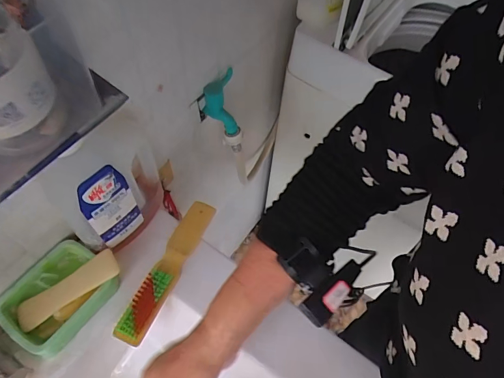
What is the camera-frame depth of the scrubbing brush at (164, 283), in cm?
51.3
